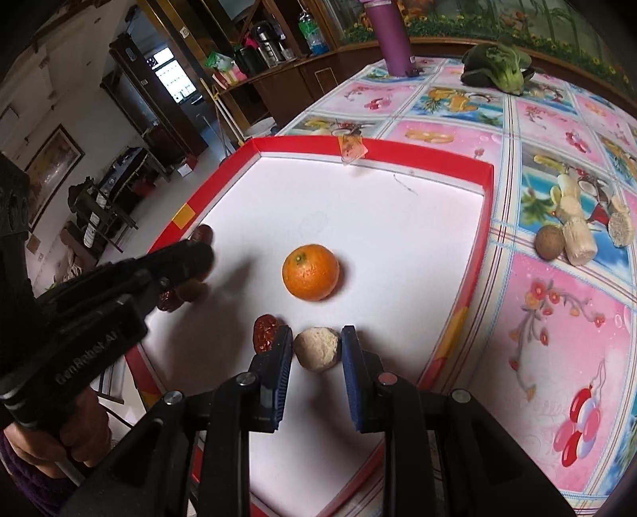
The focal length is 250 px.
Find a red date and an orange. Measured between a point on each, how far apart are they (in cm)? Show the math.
Red date: pixel (264, 333), depth ≈ 13.0 cm
Orange: pixel (310, 272), depth ≈ 12.8 cm
Gap in the image plane ≈ 4.2 cm
Depth gap = 13.0 − 12.8 = 0.2 cm
Distance = √(gap in the image plane² + depth gap²) = √(4.2² + 0.2²) = 4.2 cm
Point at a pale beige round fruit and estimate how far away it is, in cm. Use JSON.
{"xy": [317, 348], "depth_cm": 11.3}
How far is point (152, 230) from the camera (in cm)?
221.0
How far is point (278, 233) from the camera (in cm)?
19.0
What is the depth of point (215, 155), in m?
2.647
